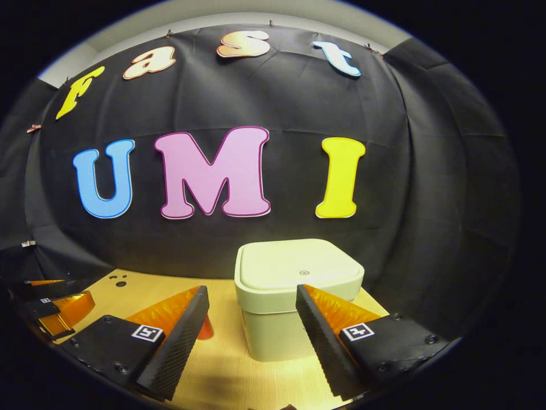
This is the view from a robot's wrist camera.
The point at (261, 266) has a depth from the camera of 27.6 centimeters.
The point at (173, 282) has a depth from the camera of 62.2 centimeters.
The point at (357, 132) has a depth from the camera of 52.9 centimeters.
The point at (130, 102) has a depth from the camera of 37.6 centimeters.
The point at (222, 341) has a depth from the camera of 33.4 centimeters.
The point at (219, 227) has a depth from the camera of 56.4 centimeters.
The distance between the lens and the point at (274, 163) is 52.5 centimeters.
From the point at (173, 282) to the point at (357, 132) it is 96.4 centimeters.
